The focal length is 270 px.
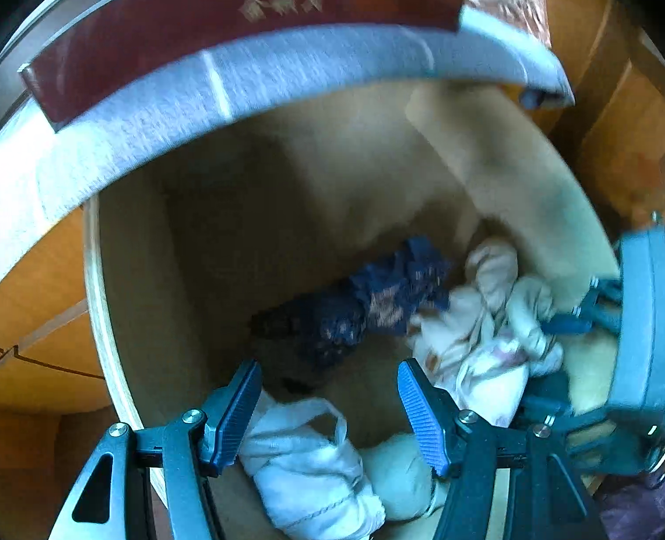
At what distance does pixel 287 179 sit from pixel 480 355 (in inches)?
9.44

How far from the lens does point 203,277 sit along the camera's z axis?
223 millimetres

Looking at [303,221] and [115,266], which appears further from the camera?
[303,221]

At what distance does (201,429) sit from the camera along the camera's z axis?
0.210 feet

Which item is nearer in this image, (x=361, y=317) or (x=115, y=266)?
(x=115, y=266)

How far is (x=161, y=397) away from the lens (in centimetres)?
10.5

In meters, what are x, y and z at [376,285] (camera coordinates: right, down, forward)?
(0.033, 0.012, 0.205)

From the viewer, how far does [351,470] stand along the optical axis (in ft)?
0.426

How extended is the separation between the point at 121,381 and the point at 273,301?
153mm

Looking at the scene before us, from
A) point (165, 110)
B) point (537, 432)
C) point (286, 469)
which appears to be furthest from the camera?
point (286, 469)

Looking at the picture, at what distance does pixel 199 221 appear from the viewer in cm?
23.7

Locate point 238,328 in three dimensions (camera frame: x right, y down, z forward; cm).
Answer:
(-8.0, 4.9, 21.5)

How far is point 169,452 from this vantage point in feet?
0.164

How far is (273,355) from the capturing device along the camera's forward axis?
0.208 metres

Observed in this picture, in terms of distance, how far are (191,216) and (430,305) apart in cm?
23.5

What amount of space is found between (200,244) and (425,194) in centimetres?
23.6

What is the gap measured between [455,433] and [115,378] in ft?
0.429

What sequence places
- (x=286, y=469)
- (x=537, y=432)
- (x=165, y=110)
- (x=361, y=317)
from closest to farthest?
(x=537, y=432), (x=165, y=110), (x=286, y=469), (x=361, y=317)

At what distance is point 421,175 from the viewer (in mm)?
283

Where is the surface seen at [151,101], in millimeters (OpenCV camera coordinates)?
(-78, -75, 81)

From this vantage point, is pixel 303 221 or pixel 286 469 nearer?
pixel 286 469

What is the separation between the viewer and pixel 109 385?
3.09 inches

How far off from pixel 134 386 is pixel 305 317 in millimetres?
131
